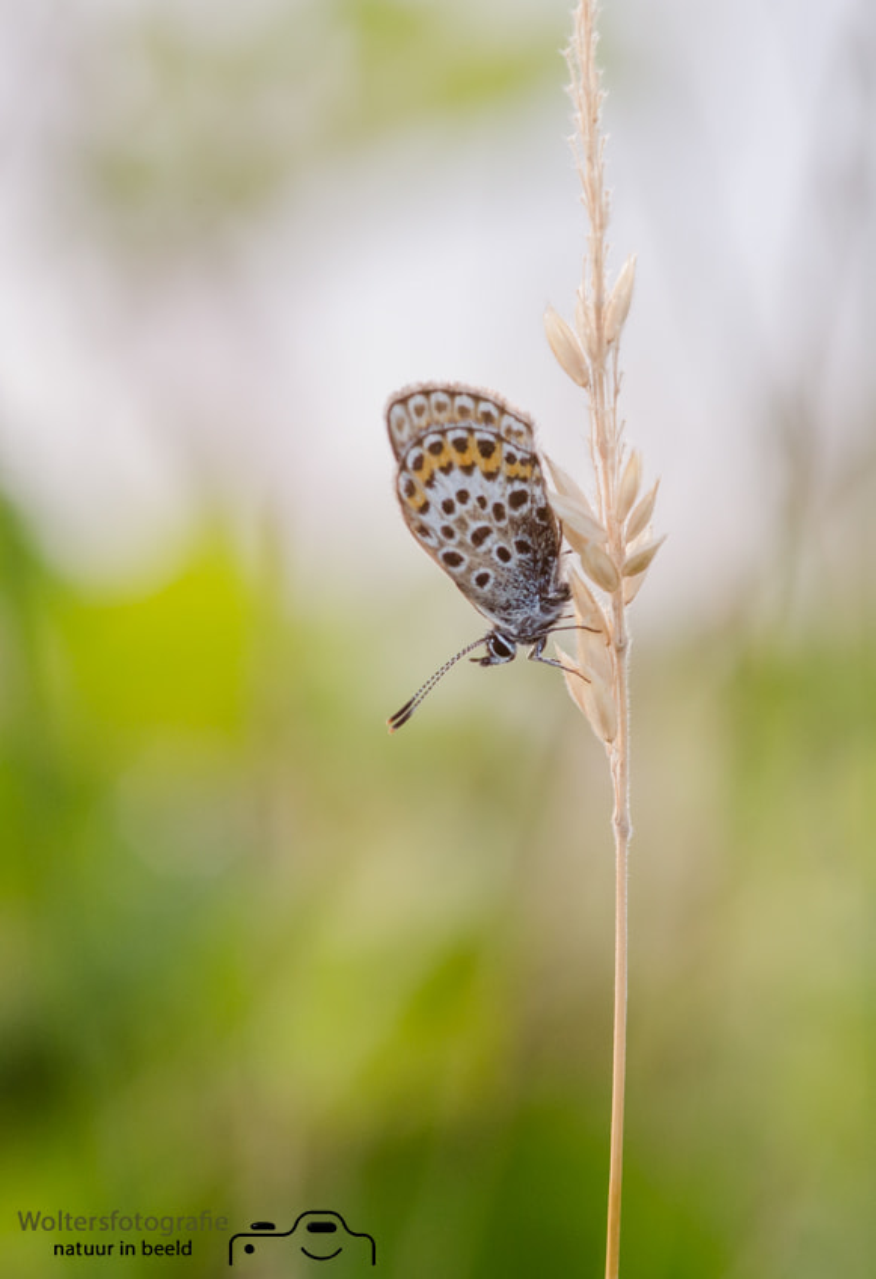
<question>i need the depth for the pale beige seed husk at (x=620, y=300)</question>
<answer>Its depth is about 0.06m.</answer>
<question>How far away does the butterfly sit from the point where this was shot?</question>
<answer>The butterfly sits about 0.08m away.</answer>
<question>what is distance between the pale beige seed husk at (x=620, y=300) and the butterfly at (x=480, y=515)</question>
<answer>Roughly 0.02m.</answer>
